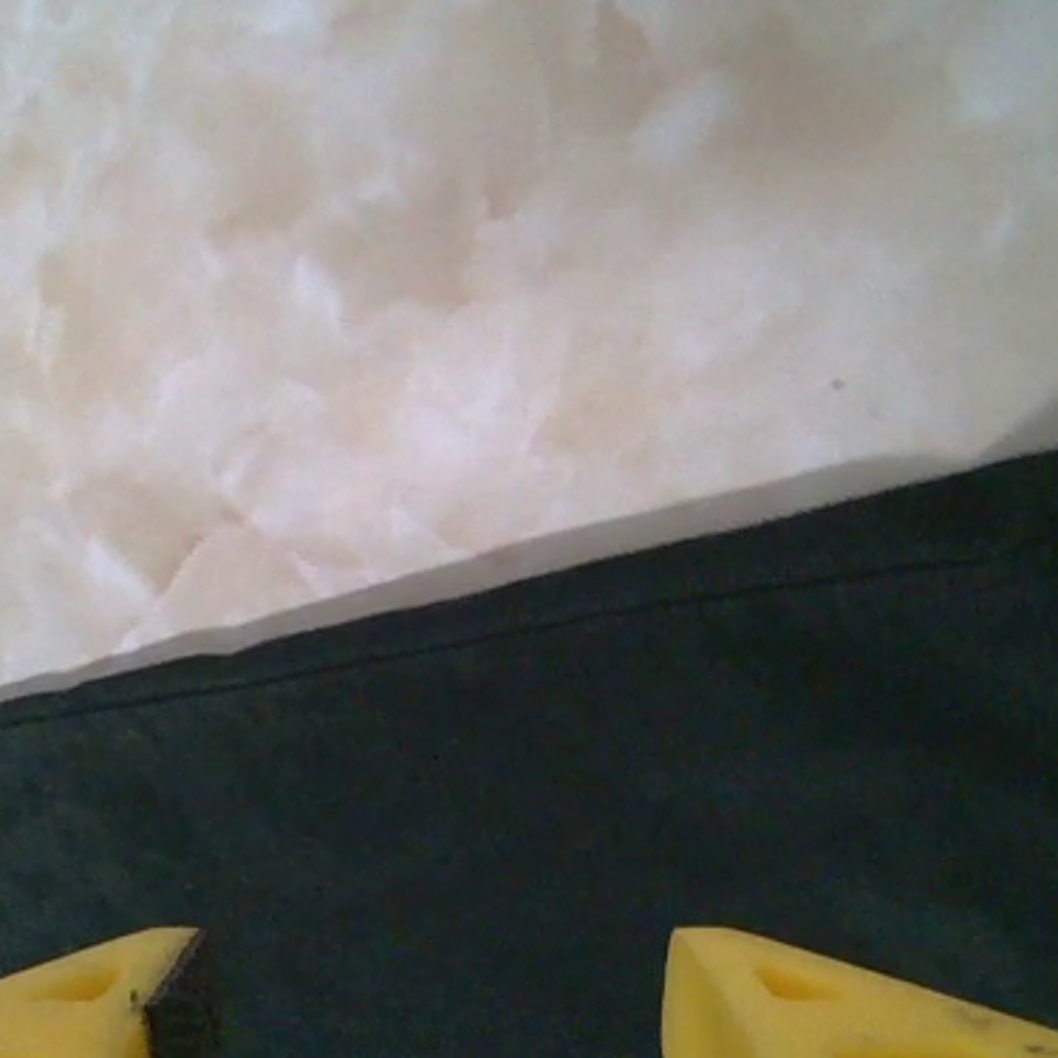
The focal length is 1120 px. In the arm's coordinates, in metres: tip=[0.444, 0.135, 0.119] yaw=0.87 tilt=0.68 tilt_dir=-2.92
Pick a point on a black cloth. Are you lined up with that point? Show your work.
Black cloth: at (983, 736)
Spot straight below the gripper: (787, 746)
Error right in the picture ≈ 0.029 m
Error up in the picture ≈ 0.005 m
Picture right, in the arm's axes = (cos(yaw), sin(yaw)) = (cos(0.87), sin(0.87)) = (0.645, 0.764)
Picture up, in the arm's axes = (-sin(yaw), cos(yaw)) = (-0.764, 0.645)
Move = error right × picture right + error up × picture up = 0.029 × (0.645, 0.764) + 0.005 × (-0.764, 0.645) = (0.015, 0.025) m
New position = tip + move = (0.444, 0.135) + (0.015, 0.025) = (0.459, 0.160) m
Distance to move = √(0.015² + 0.025²) = 0.029 m
Lined up (within 0.02 m)? 0.029 ≥ 0.02, so no
